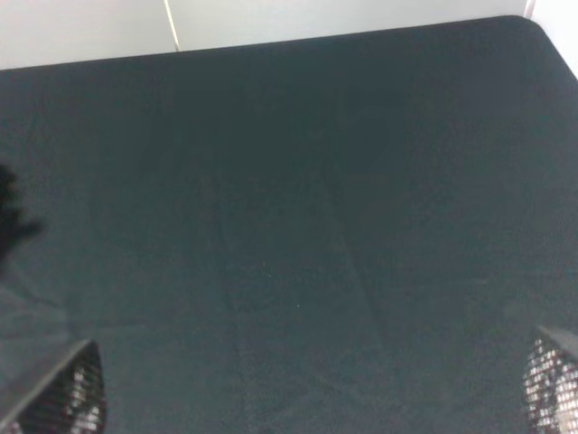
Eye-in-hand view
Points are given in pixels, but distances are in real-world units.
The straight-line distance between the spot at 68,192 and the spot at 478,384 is 39 cm.
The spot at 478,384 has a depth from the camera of 37 cm.
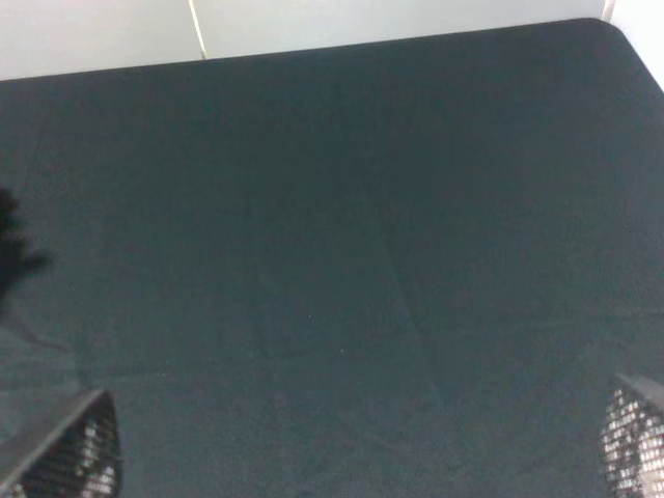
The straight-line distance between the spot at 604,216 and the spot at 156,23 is 48 cm.
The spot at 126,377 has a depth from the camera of 42 cm.
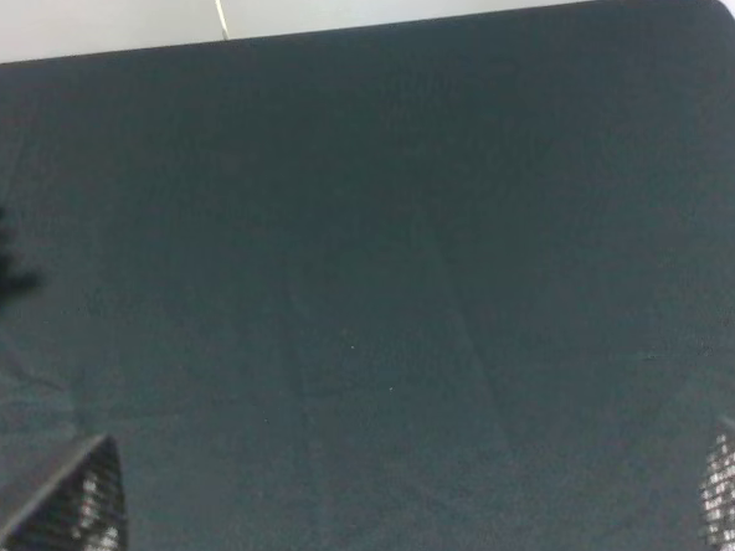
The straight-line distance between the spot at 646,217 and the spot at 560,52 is 20 cm.
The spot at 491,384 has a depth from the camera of 42 cm.
